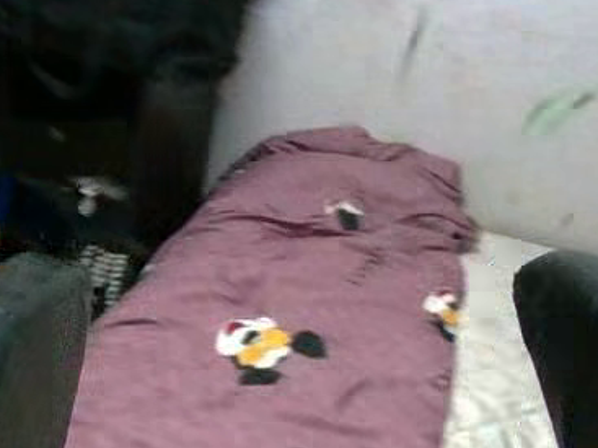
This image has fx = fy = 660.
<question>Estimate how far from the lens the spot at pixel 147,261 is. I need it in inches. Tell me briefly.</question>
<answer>46.6 inches or so.</answer>
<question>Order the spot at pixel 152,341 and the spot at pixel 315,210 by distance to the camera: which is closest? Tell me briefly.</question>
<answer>The spot at pixel 152,341 is closer to the camera.</answer>
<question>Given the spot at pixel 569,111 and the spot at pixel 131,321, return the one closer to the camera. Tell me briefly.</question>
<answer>the spot at pixel 131,321</answer>
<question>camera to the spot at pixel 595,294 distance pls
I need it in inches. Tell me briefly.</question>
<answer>Depth: 3.3 inches.</answer>
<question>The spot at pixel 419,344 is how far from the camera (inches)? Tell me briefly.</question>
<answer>Close to 34.1 inches.</answer>
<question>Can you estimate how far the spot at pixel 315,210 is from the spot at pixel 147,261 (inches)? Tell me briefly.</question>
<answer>Somewhere around 12.5 inches.</answer>
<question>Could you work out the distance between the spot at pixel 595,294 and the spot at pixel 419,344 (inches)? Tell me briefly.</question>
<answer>Close to 31.6 inches.</answer>
